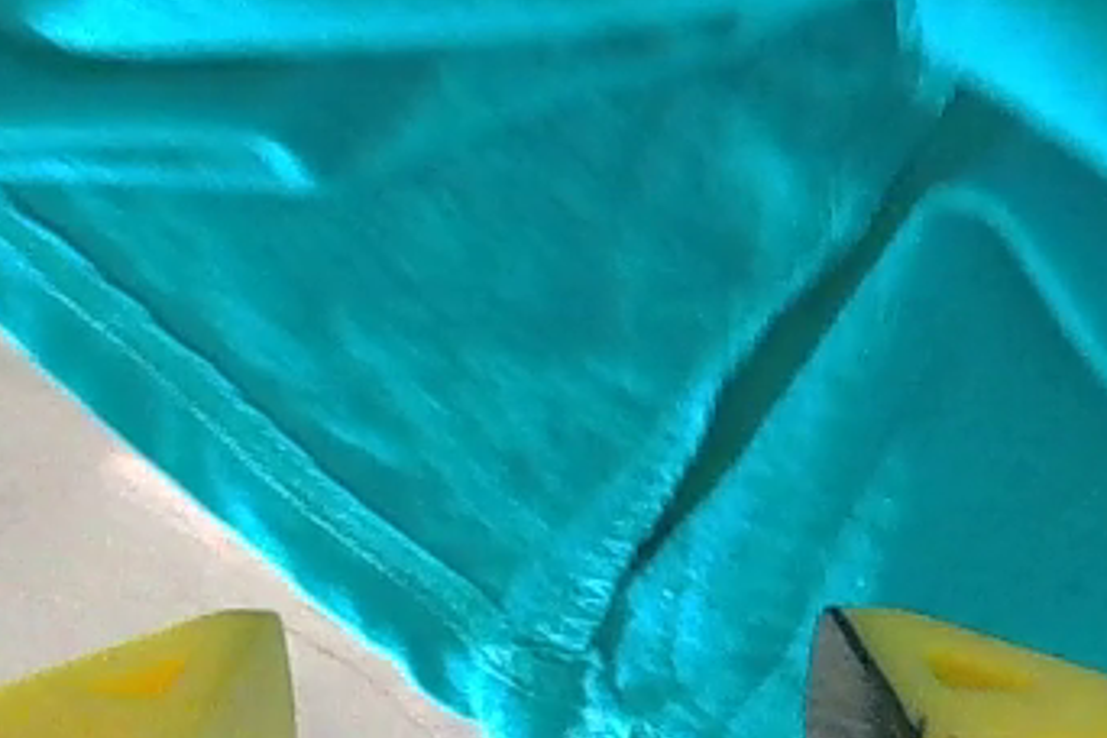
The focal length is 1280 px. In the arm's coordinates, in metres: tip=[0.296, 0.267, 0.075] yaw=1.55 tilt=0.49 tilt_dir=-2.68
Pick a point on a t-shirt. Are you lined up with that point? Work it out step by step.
T-shirt: pixel (613, 357)
Going straight down, the gripper lands at: (677, 469)
Gap right in the image: about -0.007 m
Gap up in the image: about 0.013 m
Image right, in the arm's axes = (cos(yaw), sin(yaw)) = (cos(1.55), sin(1.55)) = (0.021, 1.000)
Image up, in the arm's axes = (-sin(yaw), cos(yaw)) = (-1.000, 0.021)
Move = gap right * image right + gap up * image up = -0.007 * (0.021, 1.000) + 0.013 * (-1.000, 0.021) = (-0.013, -0.007) m
Goal = tip + move = (0.296, 0.267) + (-0.013, -0.007) = (0.283, 0.260) m
Distance to move = sqrt((-0.013)^2 + (-0.007)^2) = 0.015 m
Lined up (within 0.02 m)? 0.015 < 0.02, so yes
